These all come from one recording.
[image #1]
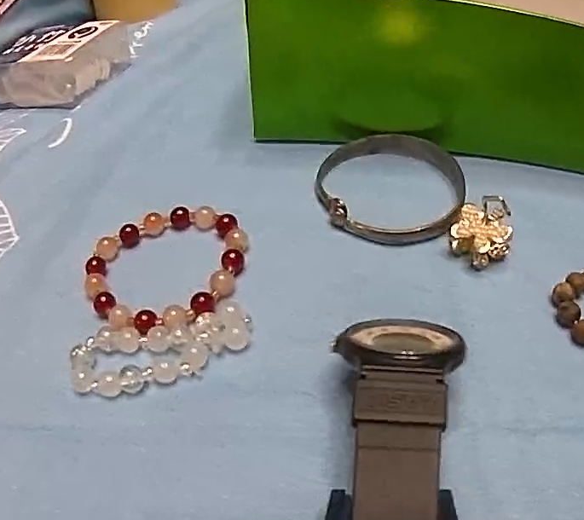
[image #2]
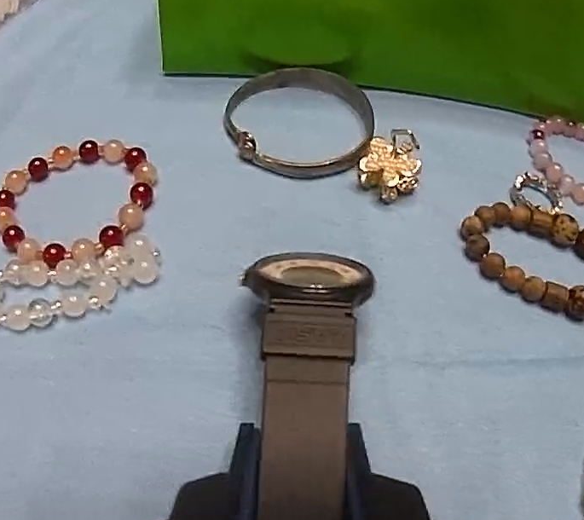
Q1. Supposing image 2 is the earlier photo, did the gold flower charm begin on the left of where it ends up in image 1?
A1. yes

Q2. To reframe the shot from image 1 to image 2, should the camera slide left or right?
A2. right

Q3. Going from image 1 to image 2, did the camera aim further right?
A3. yes

